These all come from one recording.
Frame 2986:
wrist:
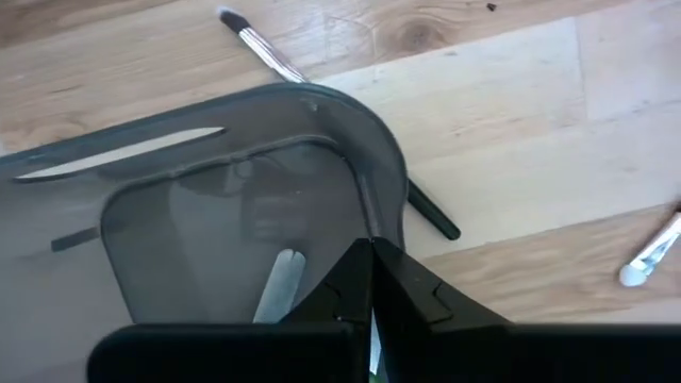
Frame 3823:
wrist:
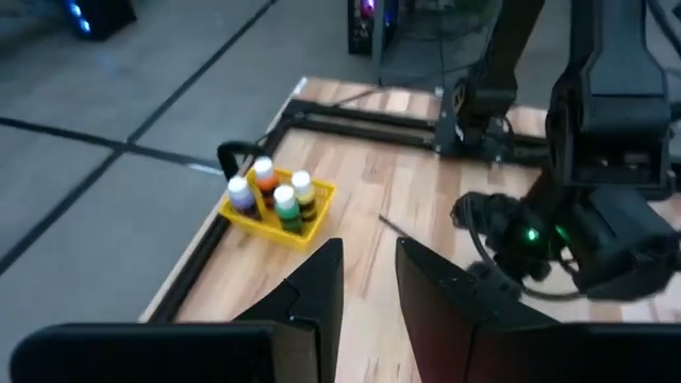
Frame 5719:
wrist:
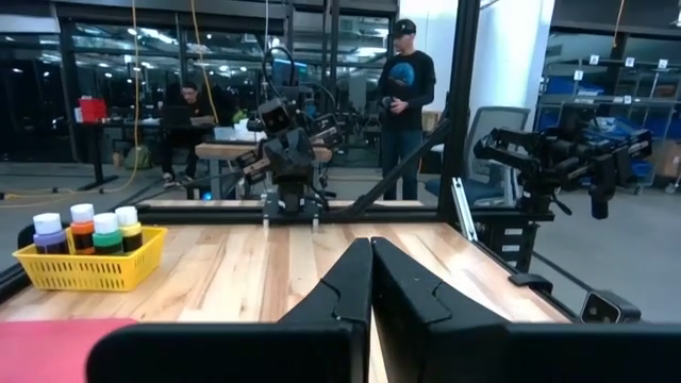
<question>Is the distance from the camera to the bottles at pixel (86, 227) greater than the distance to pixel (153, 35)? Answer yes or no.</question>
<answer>no</answer>
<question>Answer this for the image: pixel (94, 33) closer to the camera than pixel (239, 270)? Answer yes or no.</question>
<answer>no</answer>
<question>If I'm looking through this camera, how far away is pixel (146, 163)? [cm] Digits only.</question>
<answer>475.2</answer>
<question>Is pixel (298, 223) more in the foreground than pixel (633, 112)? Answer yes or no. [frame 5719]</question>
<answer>yes</answer>
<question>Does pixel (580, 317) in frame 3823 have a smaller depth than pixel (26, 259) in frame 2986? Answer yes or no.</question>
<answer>no</answer>
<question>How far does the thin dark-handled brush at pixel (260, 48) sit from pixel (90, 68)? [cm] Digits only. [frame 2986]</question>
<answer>7.5</answer>
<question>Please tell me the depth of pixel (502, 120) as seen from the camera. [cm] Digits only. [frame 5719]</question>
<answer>253.6</answer>
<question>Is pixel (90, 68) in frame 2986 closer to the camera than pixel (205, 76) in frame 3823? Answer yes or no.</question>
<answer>yes</answer>
